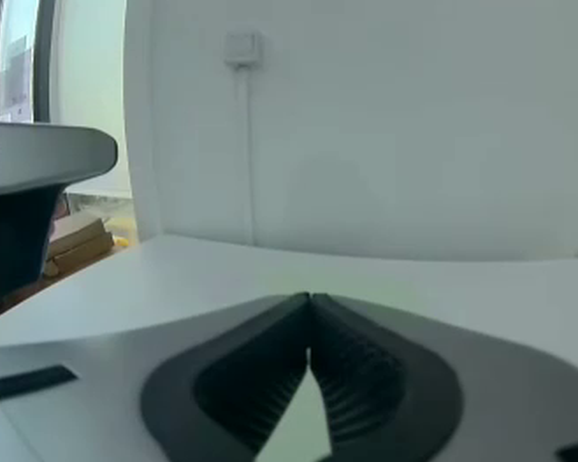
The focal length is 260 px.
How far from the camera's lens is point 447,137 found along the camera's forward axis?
51.9 cm

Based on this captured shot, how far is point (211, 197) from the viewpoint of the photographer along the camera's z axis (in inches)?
27.72

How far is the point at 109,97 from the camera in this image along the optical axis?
987mm

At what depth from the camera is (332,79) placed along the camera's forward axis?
52.4 cm

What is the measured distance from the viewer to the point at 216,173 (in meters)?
0.673

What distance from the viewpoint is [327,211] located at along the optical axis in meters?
0.650

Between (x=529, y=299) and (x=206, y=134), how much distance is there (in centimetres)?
80.7

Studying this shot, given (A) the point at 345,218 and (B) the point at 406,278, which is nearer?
(B) the point at 406,278

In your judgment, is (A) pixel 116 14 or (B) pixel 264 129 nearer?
(B) pixel 264 129

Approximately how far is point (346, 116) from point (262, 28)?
11.86 inches

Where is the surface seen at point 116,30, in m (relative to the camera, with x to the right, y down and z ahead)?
(-0.814, -0.837, 0.860)

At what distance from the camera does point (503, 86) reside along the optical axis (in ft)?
1.446

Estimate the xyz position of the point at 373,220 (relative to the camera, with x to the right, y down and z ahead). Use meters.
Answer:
(0.206, -0.021, 0.633)

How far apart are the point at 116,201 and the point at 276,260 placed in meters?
1.009

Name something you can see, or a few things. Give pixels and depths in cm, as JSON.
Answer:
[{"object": "white wall", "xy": [417, 65], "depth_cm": 47.0}]

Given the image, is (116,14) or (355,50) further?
(116,14)

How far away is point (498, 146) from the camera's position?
0.499 meters

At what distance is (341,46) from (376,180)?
0.327 m
